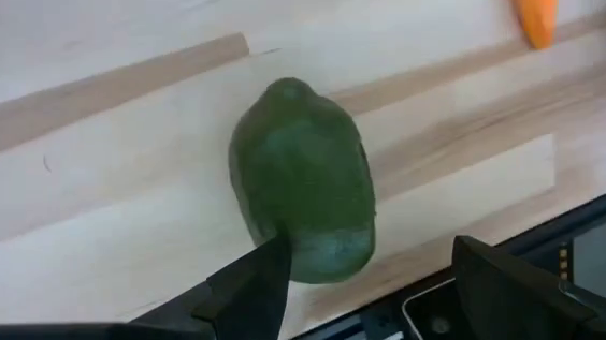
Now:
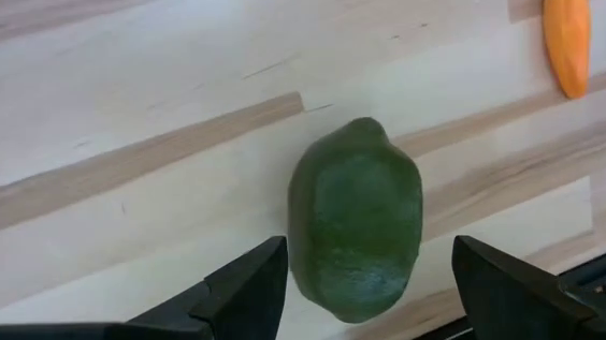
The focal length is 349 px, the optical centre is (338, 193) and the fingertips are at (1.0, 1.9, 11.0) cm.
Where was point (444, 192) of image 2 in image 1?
[404, 148]
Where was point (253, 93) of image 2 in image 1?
[189, 32]
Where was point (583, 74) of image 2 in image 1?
[550, 23]
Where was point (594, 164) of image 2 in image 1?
[558, 120]
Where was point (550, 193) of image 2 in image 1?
[513, 150]
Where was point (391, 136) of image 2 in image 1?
[345, 87]
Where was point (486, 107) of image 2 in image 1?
[446, 57]
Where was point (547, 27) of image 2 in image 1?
out of view
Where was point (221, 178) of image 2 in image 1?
[160, 130]
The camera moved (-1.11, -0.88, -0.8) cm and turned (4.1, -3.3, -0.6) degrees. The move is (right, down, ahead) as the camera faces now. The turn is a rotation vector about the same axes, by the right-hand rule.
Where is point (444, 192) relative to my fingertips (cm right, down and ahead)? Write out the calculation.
Match in image 1: (404, 148)
Lens distortion: small
Without the rotation = (404, 148) rotated by (-4.1, 3.3, 0.6) degrees = (425, 174)
Shift in x = 425 - 444 = -19 px
Pixels from centre = 425 - 338 = 87 px
Depth = (focal length * move right - pixels from centre * move ahead) / shift = (349 * (-1.11) - 87 * (-0.8)) / (-19) = (-387.39 - (-69.6)) / (-19) = -317.79 / (-19) = 16.7 cm
Right of the camera = (x - centre x) * depth / focal length = (444 - 338) * 16.7 / 349 = 5.1 cm
Down from the camera = (y - centre y) * depth / focal length = (192 - 193) * 16.7 / 349 = 0.0 cm
Offset = (right, down, depth) - fingertips = (5.1, 0.0, 16.7) - (1.0, 1.9, 11.0) = (4.1, -1.9, 5.7) cm
Would closing now pinch that exact spot? no
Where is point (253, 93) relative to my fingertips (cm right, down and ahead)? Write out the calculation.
Match in image 1: (189, 32)
Lens distortion: small
Without the rotation = (189, 32) rotated by (-4.1, 3.3, 0.6) degrees = (218, 63)
Shift in x = 218 - 253 = -35 px
Pixels from centre = 218 - 338 = -120 px
Depth = (focal length * move right - pixels from centre * move ahead) / shift = (349 * (-1.11) - (-120) * (-0.8)) / (-35) = (-387.39 - 96) / (-35) = -483.39 / (-35) = 13.8 cm
Right of the camera = (x - centre x) * depth / focal length = (253 - 338) * 13.8 / 349 = -3.4 cm
Down from the camera = (y - centre y) * depth / focal length = (93 - 193) * 13.8 / 349 = -4.0 cm
Offset = (right, down, depth) - fingertips = (-3.4, -4.0, 13.8) - (1.0, 1.9, 11.0) = (-4.4, -5.9, 2.8) cm
Would closing now pinch that exact spot? no
